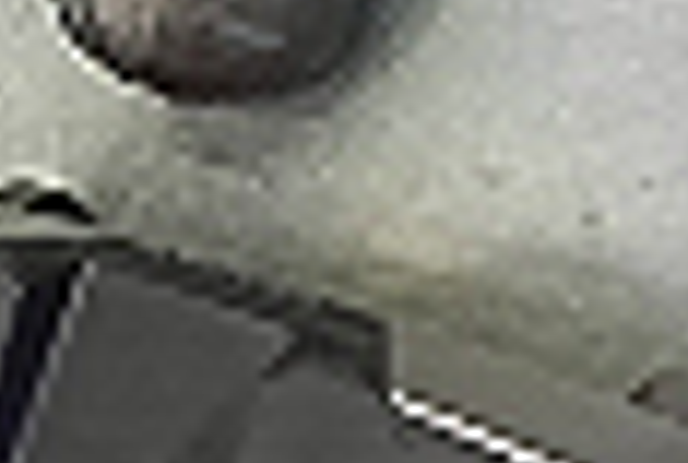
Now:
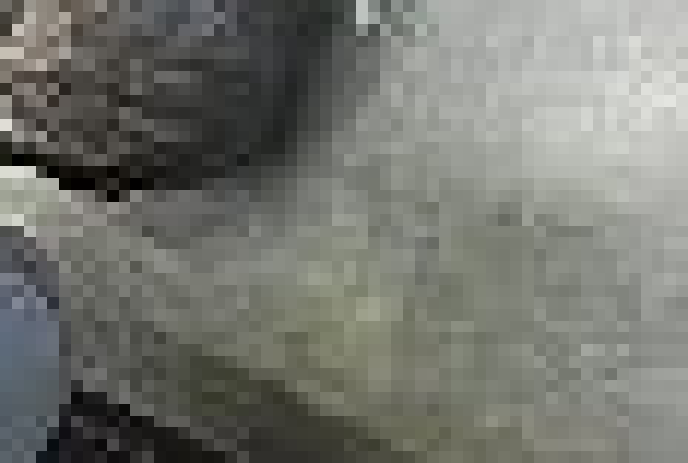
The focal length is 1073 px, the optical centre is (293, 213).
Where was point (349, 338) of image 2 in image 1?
[406, 229]
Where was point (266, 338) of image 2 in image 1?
[329, 236]
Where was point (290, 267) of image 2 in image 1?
[353, 172]
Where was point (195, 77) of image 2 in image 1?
out of view
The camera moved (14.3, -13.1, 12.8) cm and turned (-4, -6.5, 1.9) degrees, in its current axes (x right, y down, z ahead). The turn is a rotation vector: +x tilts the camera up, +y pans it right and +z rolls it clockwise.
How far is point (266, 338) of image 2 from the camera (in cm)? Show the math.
In image 1: (329, 236)
Lens distortion: small
Corrected for the turn = (329, 236) rotated by (4, 6.5, -1.9) degrees = (451, 158)
Shift in x = 451 - 266 = 185 px
Pixels from centre = 451 - 293 = 158 px
Depth = (focal length · move right - pixels from centre · move ahead) / shift = (1073 · 14.3 - 158 · 12.8) / 185 = (15343.9 - 2022.4) / 185 = 13321.5 / 185 = 72.0 cm
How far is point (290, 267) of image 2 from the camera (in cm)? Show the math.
In image 1: (353, 172)
Lens distortion: small
Corrected for the turn = (353, 172) rotated by (4, 6.5, -1.9) degrees = (474, 92)
Shift in x = 474 - 290 = 184 px
Pixels from centre = 474 - 293 = 181 px
Depth = (focal length · move right - pixels from centre · move ahead) / shift = (1073 · 14.3 - 181 · 12.8) / 184 = (15343.9 - 2316.8) / 184 = 13027.1 / 184 = 70.8 cm
